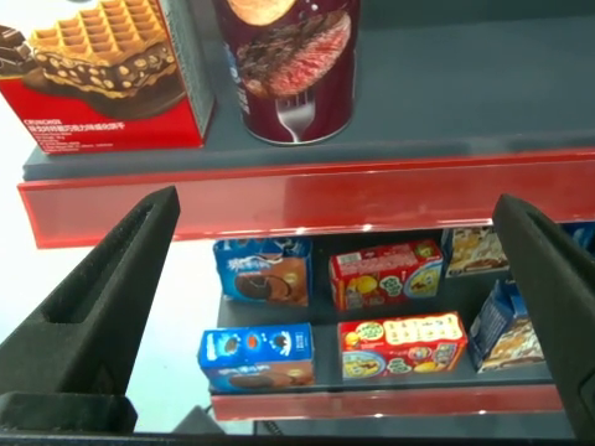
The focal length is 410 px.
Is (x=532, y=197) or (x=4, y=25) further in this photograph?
(x=532, y=197)

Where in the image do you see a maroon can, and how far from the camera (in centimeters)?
[293, 62], 18.8 centimeters

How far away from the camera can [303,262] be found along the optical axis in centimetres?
49.8

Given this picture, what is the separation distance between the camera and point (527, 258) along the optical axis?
10.5 cm

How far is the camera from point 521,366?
46.2cm

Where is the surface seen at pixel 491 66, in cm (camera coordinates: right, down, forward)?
(12.7, -10.3, 26.3)

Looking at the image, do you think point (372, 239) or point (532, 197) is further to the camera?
point (372, 239)

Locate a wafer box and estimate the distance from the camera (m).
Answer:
[93, 62], 0.188 m

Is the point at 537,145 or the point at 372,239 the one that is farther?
the point at 372,239

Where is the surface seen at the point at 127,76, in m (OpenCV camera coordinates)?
(-0.081, -0.070, 0.194)

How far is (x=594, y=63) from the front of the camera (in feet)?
0.846

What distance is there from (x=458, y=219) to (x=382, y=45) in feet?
0.453

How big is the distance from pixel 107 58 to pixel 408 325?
0.377 m

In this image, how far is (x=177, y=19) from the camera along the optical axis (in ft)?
0.620

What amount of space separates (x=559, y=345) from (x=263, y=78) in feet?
0.529

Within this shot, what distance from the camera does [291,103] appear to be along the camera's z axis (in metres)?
0.203

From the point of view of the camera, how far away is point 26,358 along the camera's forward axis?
0.233 feet

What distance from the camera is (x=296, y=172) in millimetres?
215

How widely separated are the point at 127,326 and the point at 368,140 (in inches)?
6.53
